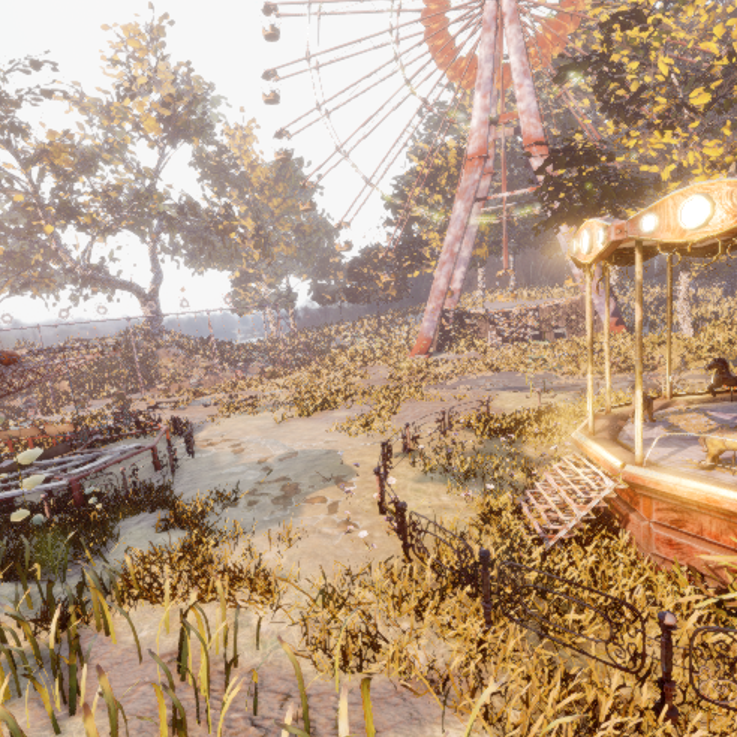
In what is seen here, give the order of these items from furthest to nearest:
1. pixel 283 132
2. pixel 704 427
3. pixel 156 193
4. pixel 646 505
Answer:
pixel 283 132 > pixel 156 193 > pixel 704 427 > pixel 646 505

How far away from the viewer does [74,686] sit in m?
4.75

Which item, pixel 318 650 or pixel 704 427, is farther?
pixel 704 427

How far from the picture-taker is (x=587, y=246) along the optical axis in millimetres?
8125

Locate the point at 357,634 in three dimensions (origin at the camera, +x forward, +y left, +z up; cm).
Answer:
(591, 16, -343)

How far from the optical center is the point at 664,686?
15.4ft

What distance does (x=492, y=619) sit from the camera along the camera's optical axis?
6375 mm

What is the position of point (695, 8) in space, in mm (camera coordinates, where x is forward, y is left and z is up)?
(24974, -14936, 16480)

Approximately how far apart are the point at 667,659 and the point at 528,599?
204cm

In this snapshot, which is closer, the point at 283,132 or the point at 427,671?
the point at 427,671

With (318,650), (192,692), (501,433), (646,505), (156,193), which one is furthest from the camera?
(156,193)

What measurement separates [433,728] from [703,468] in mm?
5593

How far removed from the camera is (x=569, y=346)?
3455 cm

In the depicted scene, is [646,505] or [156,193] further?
[156,193]

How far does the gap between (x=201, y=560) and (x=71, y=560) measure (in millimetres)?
3672

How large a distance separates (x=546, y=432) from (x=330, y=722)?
11.6 metres

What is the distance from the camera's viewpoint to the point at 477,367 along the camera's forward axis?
32702 millimetres

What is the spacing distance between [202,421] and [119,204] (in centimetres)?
3467

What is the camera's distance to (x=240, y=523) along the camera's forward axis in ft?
32.8

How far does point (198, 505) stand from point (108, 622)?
4.22m

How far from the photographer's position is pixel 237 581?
7467 millimetres

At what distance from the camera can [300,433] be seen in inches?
703

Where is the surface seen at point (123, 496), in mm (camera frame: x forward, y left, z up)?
(12224, 6661, -3493)
